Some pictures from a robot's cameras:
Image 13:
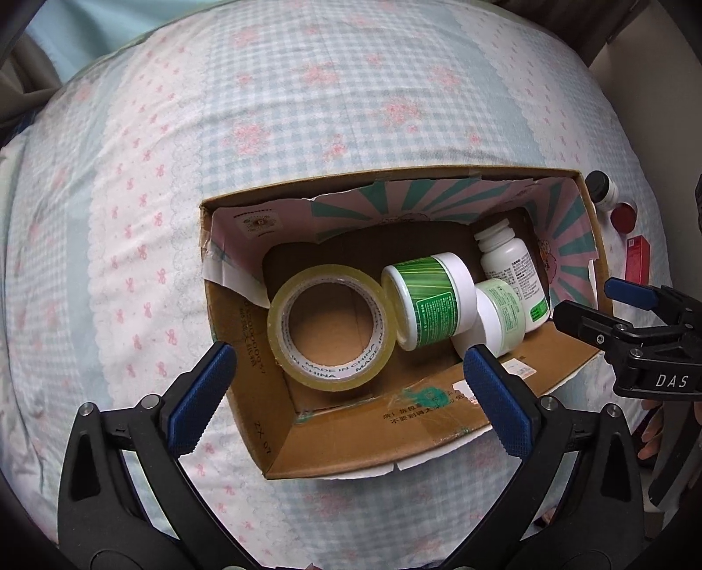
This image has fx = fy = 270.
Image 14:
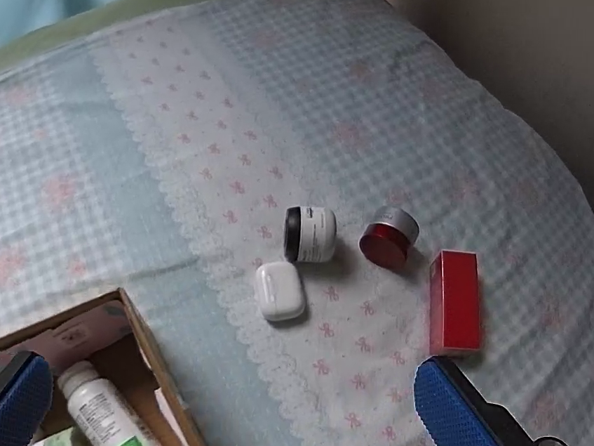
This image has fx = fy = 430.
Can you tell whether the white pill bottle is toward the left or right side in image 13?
right

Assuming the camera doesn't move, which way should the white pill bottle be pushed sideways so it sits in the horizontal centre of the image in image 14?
right

